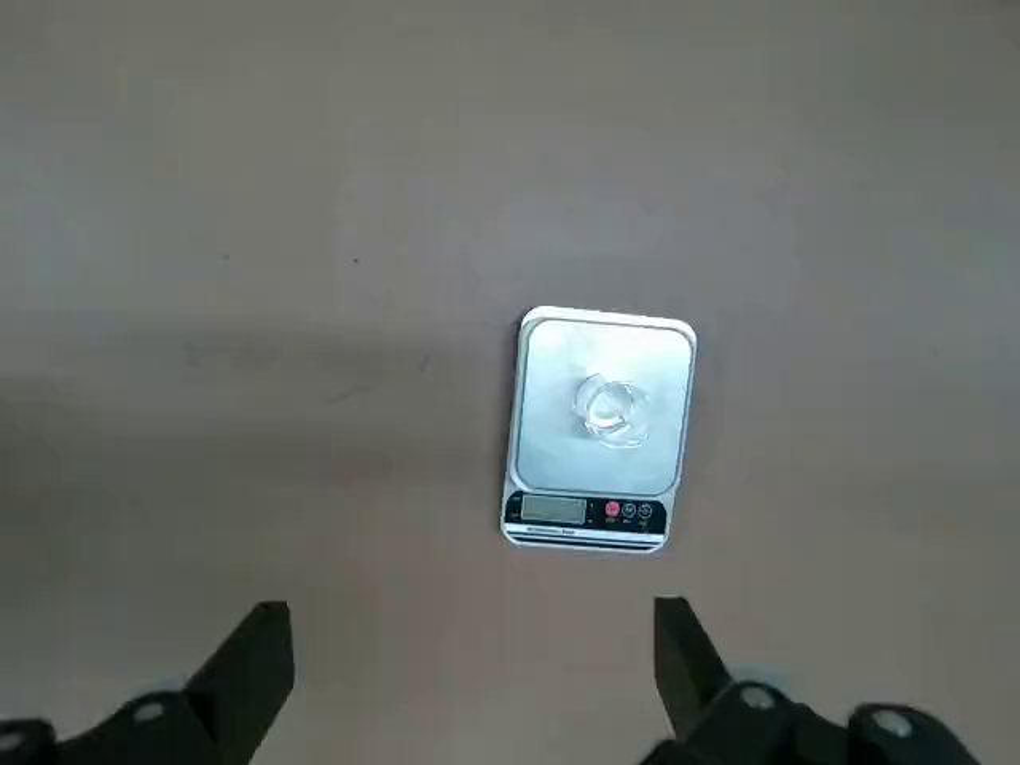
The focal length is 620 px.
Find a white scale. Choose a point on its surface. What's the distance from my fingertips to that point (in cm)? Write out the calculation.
Where the fingertips would meet: at (478, 601), depth ≈ 15.6 cm
White scale: at (603, 378), depth ≈ 49.7 cm
Forward = object depth - fingertip depth = 49.7 - 15.6 = 34.1 cm
Right of the fingertips ≈ 8.2 cm
Down from the fingertips ≈ -6.0 cm
Distance = √(forward² + right² + down²) = √(34.1² + 8.2² + (-6.0)²) = 35.6 cm
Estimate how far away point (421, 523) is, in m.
0.535
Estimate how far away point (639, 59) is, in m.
0.493
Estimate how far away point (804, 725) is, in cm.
10.1
